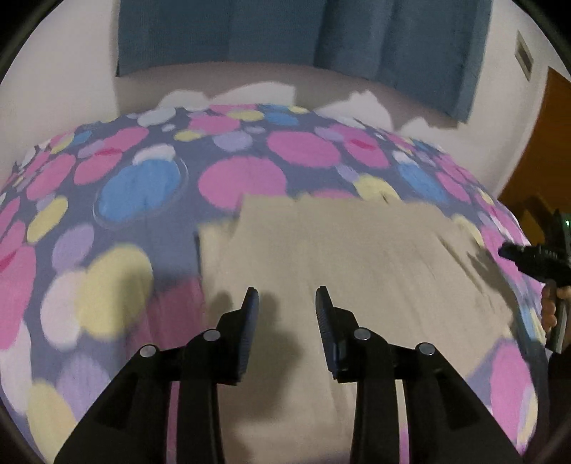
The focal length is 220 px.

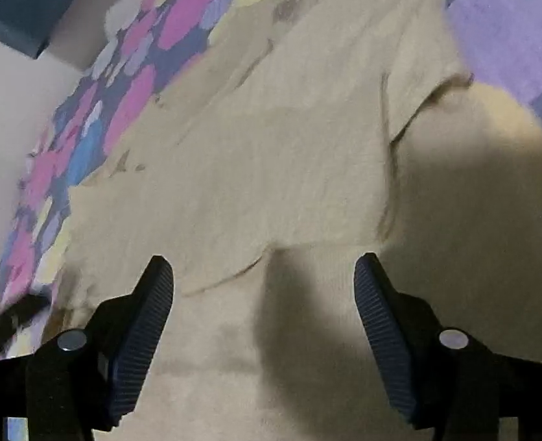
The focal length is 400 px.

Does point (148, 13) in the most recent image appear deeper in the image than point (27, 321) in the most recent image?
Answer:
yep
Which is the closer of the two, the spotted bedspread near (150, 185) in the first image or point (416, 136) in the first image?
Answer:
Should be the spotted bedspread near (150, 185) in the first image.
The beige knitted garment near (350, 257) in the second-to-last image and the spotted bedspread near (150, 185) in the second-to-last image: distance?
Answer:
Estimated: 288 millimetres.
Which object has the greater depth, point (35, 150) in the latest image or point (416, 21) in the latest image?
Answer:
Point (35, 150) in the latest image is deeper.
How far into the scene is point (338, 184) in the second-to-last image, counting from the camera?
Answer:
345 millimetres, roughly.
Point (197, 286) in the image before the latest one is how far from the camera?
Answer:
Maybe 185 millimetres.
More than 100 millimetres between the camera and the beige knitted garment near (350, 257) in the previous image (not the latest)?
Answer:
yep
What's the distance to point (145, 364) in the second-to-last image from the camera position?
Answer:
Maybe 54 millimetres.
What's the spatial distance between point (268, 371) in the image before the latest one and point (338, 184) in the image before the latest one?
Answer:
Approximately 294 millimetres.
